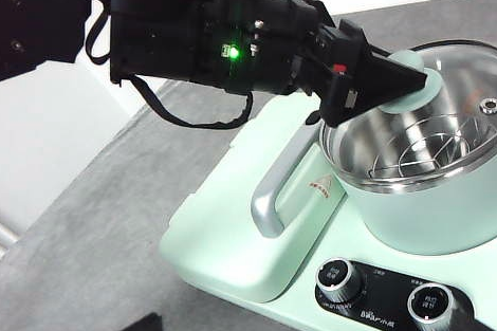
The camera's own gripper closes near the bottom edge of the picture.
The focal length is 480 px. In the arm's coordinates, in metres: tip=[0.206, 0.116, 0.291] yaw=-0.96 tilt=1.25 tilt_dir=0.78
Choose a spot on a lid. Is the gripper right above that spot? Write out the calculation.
Lid: pixel (380, 148)
Spot straight below the gripper: below the picture
Gap right in the picture ≈ 0.003 m
Gap up in the picture ≈ 0.243 m
Picture right, in the arm's axes = (cos(yaw), sin(yaw)) = (cos(-0.96), sin(-0.96)) = (0.574, -0.819)
Picture up, in the arm's axes = (-sin(yaw), cos(yaw)) = (0.819, 0.574)
Move = gap right × picture right + gap up × picture up = 0.003 × (0.574, -0.819) + 0.243 × (0.819, 0.574) = (0.201, 0.137) m
Goal = tip + move = (0.206, 0.116) + (0.201, 0.137) = (0.407, 0.253) m
Distance to move = √(0.201² + 0.137²) = 0.243 m
Lined up (within 0.02 m)? 0.243 ≥ 0.02, so no
